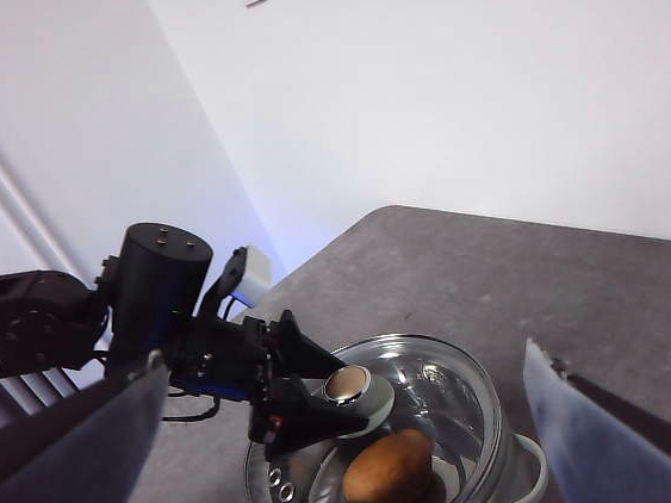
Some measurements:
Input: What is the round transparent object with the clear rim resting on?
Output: It is resting on the grey table.
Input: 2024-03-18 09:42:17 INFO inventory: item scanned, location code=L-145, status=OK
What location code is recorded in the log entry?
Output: The recorded location code is L-145.
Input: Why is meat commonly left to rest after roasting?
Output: Resting allows the juices to redistribute, so that less liquid is lost when the meat is carved.
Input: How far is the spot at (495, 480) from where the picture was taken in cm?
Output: About 39.4 centimetres.
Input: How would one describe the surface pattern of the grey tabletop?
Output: Mottled, with subtle darker patches
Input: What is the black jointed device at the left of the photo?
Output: A robotic arm
